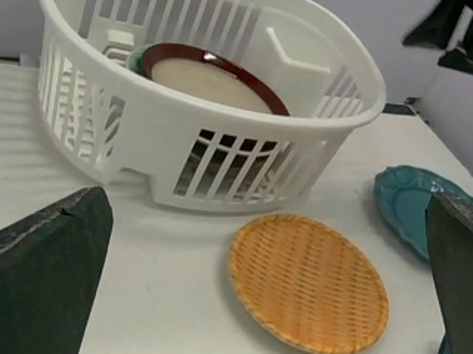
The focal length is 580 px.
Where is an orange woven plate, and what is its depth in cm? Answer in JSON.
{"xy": [312, 288], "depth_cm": 60.6}
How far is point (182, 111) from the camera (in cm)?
51.6
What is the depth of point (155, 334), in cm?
50.2
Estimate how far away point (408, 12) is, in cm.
99.0
